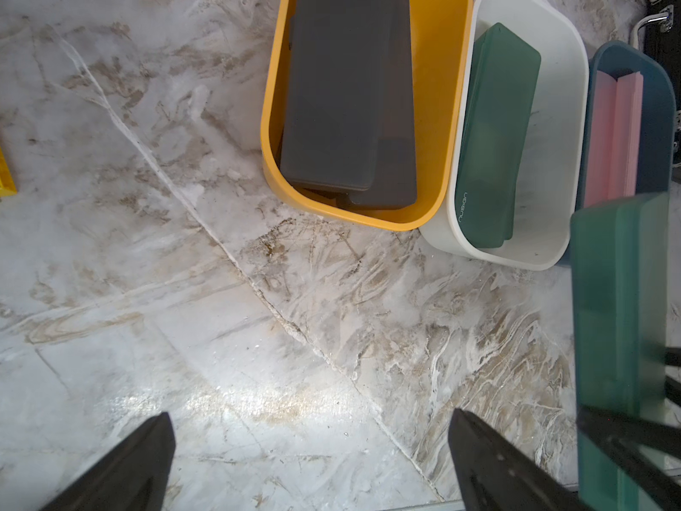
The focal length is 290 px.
Let me know the depth of the spot at (197,372).
(1) 0.056 metres
(2) 0.473 metres
(3) 0.114 metres
(4) 0.232 metres
=> (4) 0.232 metres
I need to know: is the spot at (166,121) nearer the camera than the spot at (536,387) is?
(1) No
(2) Yes
=> (2) Yes
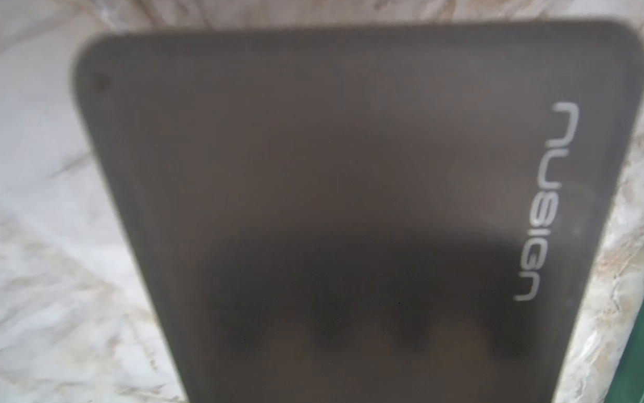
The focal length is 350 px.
Let me know the depth of the spot at (23,237).
(1) 0.031 metres
(2) 0.091 metres
(3) 0.155 metres
(4) 0.054 metres
=> (3) 0.155 metres
I need to know: is the spot at (99,394) nearer the camera than the spot at (352,6) is?
(1) Yes
(2) No
=> (2) No
